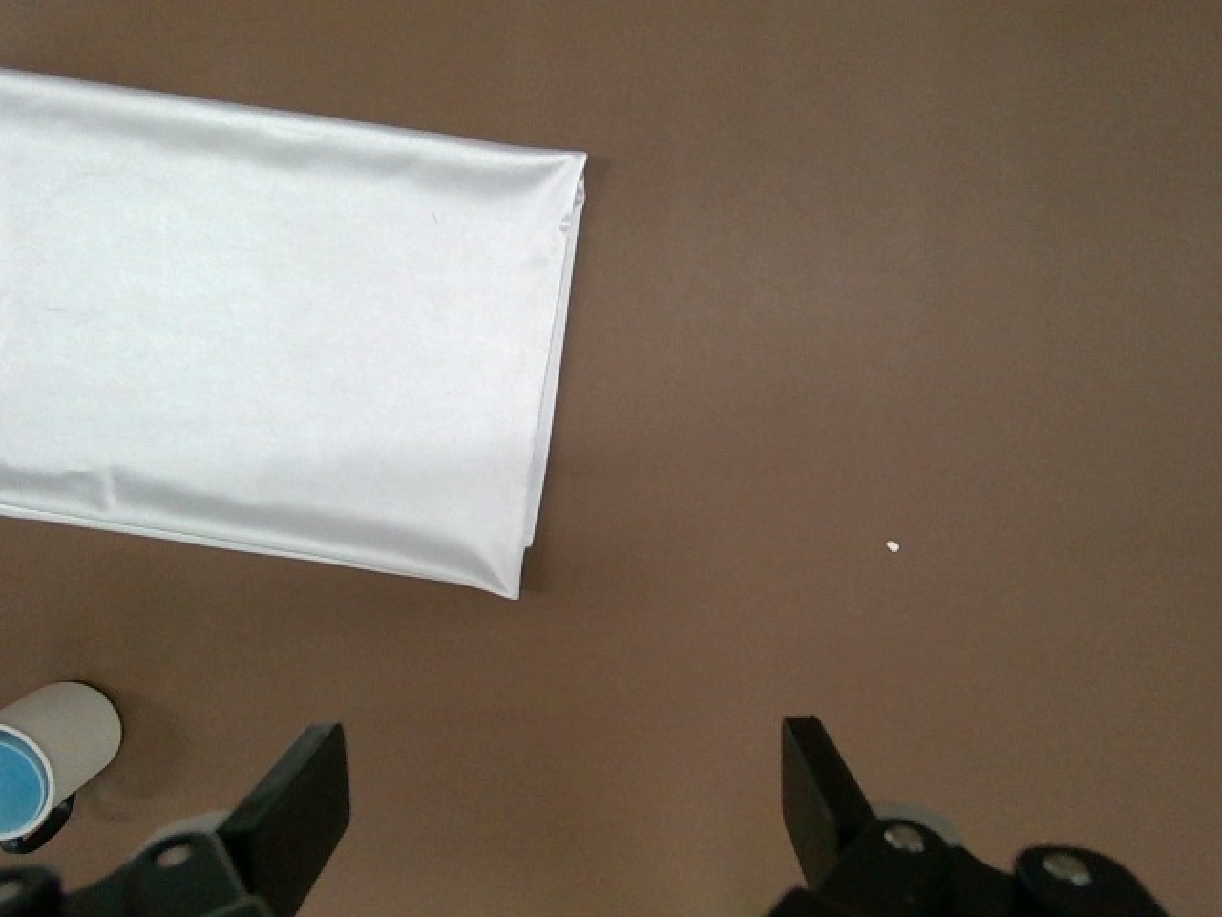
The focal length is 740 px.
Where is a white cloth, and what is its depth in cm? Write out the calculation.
Position in the image: (281, 325)
Opposite edges: (233, 547), (295, 116)
Size in the image = sqrt((295 - 233)^2 + (547 - 116)^2) = 435 px
Actual size: about 34.7 cm
Depth = focal length * actual size / size in the image = 740 * 34.7 / 435 = 59.0 cm
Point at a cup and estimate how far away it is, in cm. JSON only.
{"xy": [62, 734], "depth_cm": 55.5}
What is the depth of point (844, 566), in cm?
59.4
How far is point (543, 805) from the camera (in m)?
0.628
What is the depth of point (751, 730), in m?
0.612
